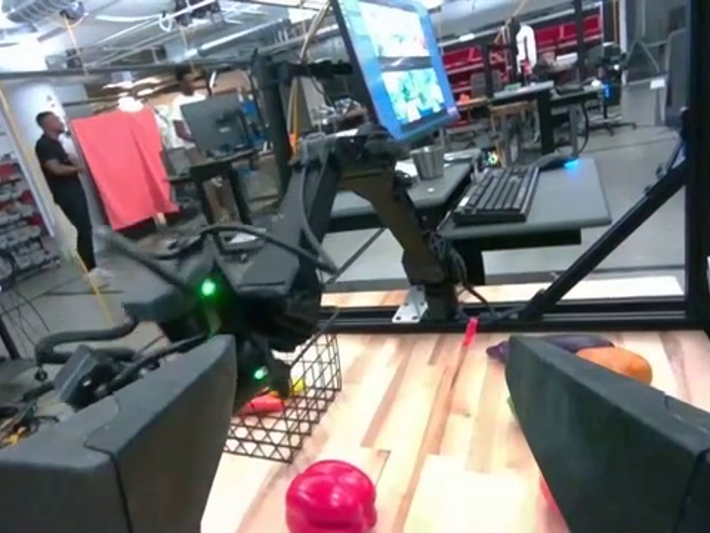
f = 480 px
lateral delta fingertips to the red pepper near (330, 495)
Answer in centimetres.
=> 1.0 left
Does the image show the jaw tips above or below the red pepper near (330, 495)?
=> above
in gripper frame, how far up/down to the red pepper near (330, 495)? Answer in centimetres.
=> 29.1 down
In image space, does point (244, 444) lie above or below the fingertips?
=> below
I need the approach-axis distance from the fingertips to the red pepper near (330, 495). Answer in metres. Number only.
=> 0.249
